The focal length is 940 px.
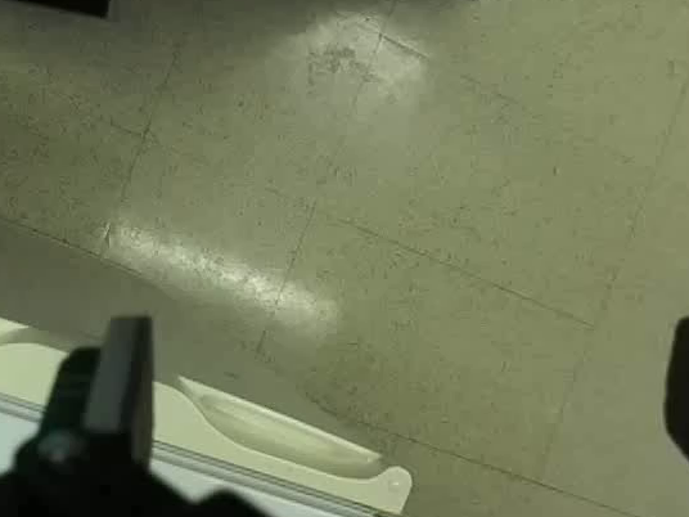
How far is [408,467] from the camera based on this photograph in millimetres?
1612

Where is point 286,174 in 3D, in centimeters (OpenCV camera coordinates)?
(-9.3, -13.1, 146.4)

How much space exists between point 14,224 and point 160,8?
1.249 feet

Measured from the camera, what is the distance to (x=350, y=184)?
4.939 feet

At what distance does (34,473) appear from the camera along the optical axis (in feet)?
0.352

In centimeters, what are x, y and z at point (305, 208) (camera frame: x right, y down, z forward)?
(-6.3, -7.8, 148.2)

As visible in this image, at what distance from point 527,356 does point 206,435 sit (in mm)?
1146

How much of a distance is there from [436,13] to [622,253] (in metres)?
0.550

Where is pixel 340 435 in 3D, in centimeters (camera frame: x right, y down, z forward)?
(-0.4, 12.5, 66.9)

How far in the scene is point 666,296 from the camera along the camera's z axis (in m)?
1.776

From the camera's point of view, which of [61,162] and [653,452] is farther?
[653,452]

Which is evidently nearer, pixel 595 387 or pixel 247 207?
pixel 247 207

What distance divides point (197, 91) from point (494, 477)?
842mm

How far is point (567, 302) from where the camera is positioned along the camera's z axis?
66.71 inches

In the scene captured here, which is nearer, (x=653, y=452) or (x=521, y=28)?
(x=521, y=28)

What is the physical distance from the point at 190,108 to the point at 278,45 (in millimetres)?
167

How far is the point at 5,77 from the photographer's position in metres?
1.292

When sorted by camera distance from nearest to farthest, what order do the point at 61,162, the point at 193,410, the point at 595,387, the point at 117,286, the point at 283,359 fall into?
the point at 193,410 < the point at 117,286 < the point at 61,162 < the point at 283,359 < the point at 595,387

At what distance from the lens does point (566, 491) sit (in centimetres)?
175.1

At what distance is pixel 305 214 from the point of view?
1.482 m

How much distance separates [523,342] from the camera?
1.669 meters

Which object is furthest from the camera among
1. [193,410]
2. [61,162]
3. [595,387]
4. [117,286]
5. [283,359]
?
[595,387]

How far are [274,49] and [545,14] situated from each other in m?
0.477
